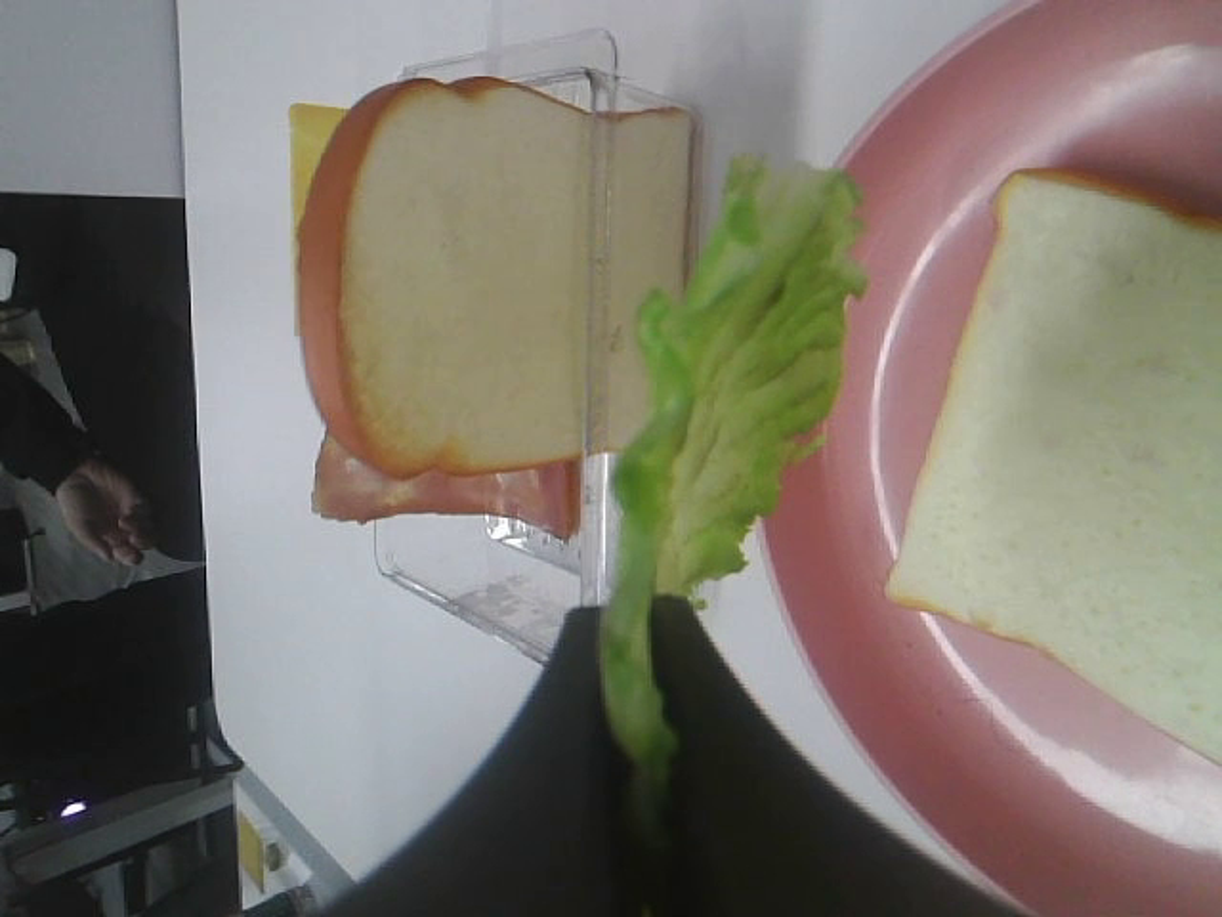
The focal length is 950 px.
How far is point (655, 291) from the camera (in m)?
0.29
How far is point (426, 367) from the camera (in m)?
0.23
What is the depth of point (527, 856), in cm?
6.8
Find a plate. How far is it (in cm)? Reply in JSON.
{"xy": [1089, 812], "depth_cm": 22.0}
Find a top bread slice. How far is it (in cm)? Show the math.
Location: (443, 237)
Endpoints: (483, 472), (498, 80)
Span in pixels = √((498 − 483)² + (472 − 80)²) = 392 px
Real span ≈ 9.8 cm
Distance = focal length × real span / span in pixels = 950 × 9.8 / 392 = 23.8 cm
